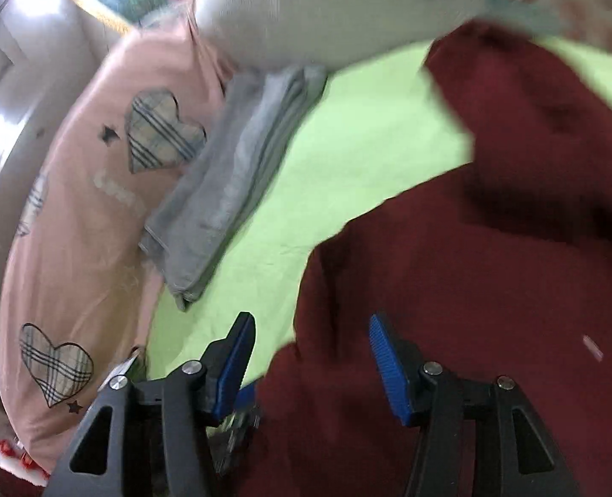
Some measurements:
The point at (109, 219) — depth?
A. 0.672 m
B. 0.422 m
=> B. 0.422 m
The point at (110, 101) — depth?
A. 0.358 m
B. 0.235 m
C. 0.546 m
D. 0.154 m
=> A. 0.358 m
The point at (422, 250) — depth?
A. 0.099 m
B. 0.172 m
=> B. 0.172 m
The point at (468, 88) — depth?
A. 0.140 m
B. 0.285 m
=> A. 0.140 m
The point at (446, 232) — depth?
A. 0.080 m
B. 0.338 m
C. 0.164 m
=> C. 0.164 m
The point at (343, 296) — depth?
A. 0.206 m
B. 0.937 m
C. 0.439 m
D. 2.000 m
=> A. 0.206 m
